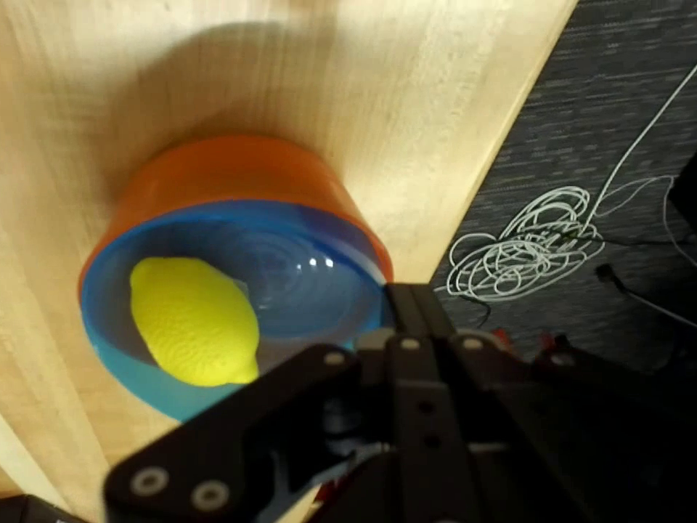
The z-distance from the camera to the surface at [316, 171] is 0.198 m.
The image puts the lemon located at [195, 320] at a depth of 0.180 m.
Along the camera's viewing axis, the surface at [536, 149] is 1.639 m out.
